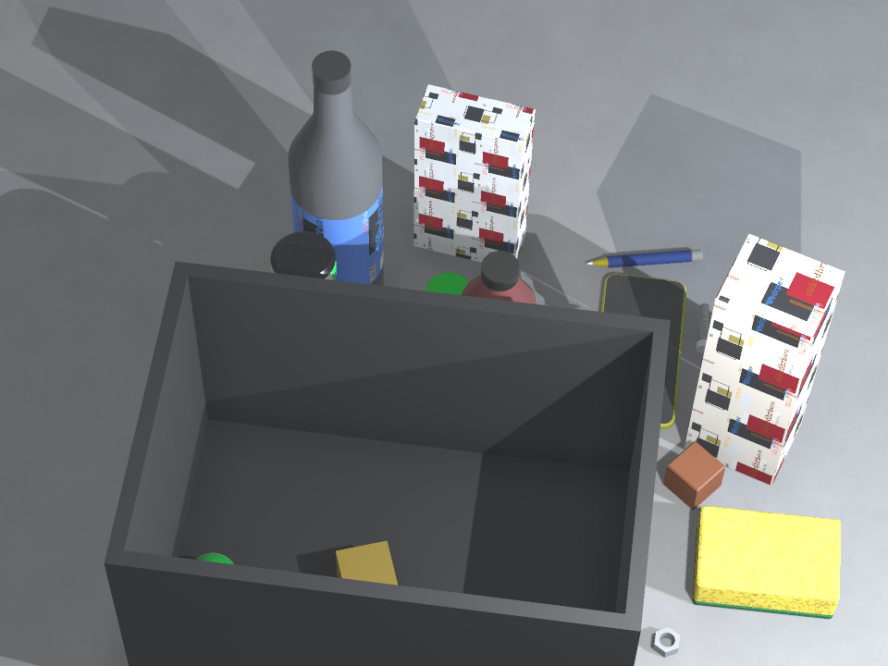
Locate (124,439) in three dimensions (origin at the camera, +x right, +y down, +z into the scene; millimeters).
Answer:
(-268, 89, 1937)

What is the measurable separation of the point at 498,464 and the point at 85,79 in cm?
55.5

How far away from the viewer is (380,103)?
6.996ft

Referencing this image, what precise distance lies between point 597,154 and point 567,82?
8.7 cm

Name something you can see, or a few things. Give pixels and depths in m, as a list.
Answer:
- nut (670, 635): 1.842 m
- sponge (767, 562): 1.845 m

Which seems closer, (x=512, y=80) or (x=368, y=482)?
(x=368, y=482)

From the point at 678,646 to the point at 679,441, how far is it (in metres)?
0.193

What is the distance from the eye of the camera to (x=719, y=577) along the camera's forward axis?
183.7 cm

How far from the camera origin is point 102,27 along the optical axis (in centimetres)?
217.6

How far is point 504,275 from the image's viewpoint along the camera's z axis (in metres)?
1.819

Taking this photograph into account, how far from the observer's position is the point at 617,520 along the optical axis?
6.234 ft

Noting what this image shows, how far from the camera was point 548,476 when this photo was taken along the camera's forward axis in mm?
1921

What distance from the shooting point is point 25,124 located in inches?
83.20

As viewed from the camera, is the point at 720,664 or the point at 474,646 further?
the point at 720,664

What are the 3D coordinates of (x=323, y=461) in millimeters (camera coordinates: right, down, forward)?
(-101, 107, 1926)

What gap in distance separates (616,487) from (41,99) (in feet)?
2.144

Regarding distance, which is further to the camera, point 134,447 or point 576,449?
point 576,449

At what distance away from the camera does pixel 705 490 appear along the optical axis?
1.896m
